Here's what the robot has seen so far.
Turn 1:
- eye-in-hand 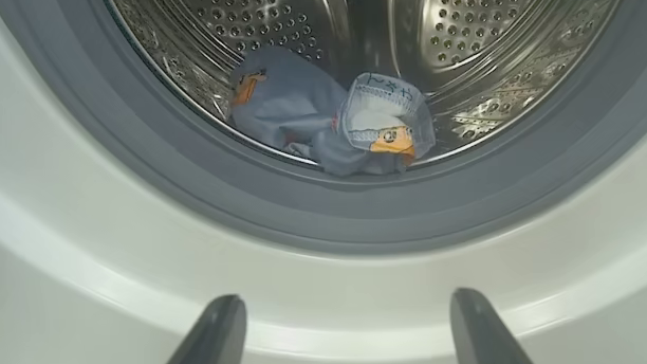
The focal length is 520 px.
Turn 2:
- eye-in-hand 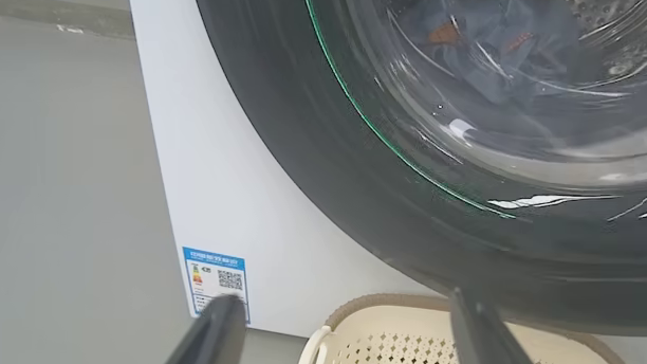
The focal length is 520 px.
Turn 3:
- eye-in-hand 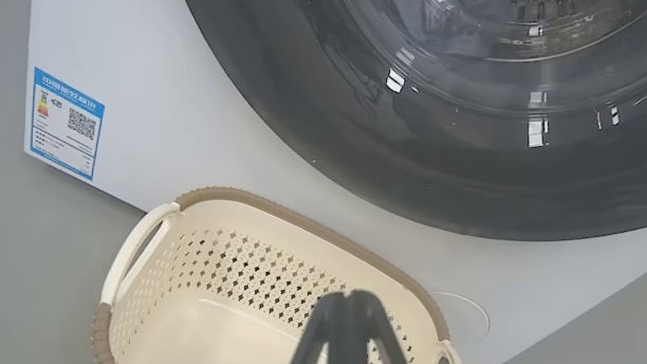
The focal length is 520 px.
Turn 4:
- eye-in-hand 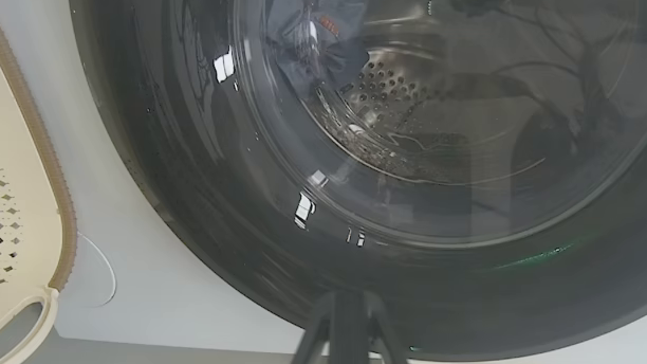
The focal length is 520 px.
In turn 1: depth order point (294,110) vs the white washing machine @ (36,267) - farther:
point (294,110)
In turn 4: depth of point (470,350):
378 millimeters
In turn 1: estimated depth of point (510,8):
506 millimeters
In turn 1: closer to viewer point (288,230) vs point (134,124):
point (134,124)
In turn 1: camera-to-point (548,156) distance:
266 millimeters
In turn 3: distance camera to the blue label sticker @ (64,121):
498 millimeters
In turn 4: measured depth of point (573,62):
326 millimeters
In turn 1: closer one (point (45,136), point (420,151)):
point (45,136)
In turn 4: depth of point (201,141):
362 millimeters
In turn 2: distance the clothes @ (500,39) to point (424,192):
150 millimeters
